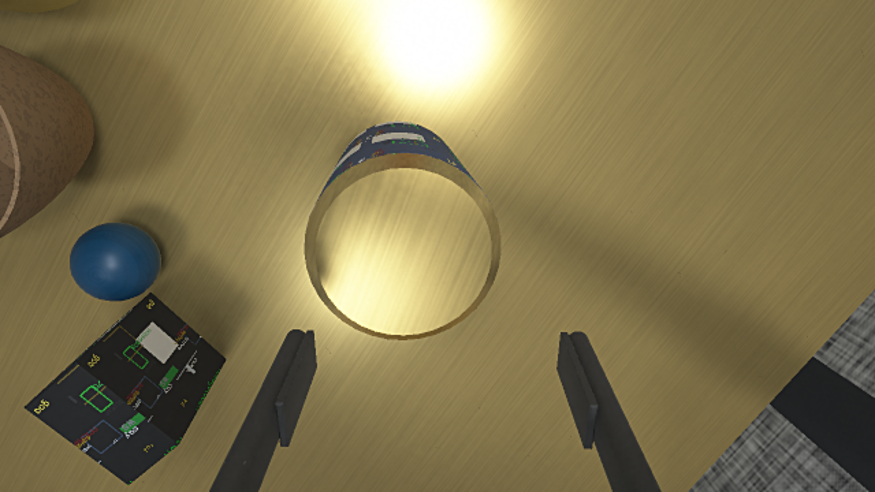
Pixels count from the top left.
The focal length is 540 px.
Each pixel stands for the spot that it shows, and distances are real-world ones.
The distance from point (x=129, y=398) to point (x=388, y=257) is 5.8 inches.
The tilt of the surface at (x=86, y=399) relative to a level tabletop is 0 degrees.
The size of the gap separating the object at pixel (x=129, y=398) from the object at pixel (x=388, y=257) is 4.4 inches.
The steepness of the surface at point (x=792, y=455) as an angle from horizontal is 90 degrees.
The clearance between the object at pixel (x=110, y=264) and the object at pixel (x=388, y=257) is 3.7 inches.
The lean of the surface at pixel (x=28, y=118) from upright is 4 degrees.
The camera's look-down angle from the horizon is 71 degrees.
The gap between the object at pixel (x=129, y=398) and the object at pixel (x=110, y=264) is 0.2 inches.
